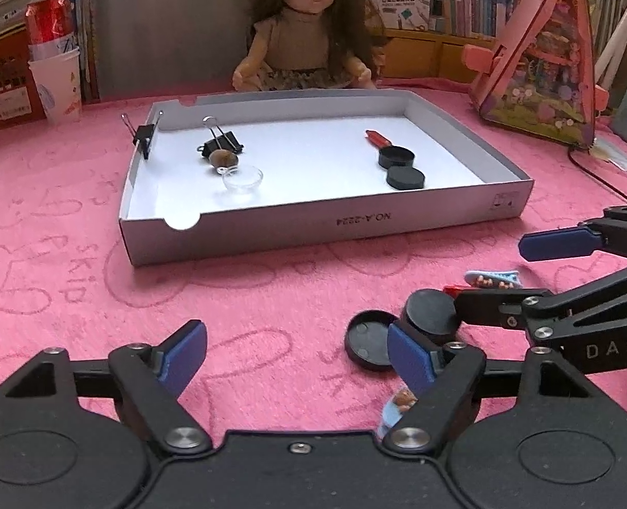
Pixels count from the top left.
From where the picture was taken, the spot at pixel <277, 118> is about 40 cm away.
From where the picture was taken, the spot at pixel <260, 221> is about 22 cm away.
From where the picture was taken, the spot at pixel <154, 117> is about 35 cm away.
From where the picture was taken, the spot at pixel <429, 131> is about 40 cm away.
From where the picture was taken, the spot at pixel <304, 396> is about 17 cm away.
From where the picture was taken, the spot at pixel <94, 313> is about 19 cm away.
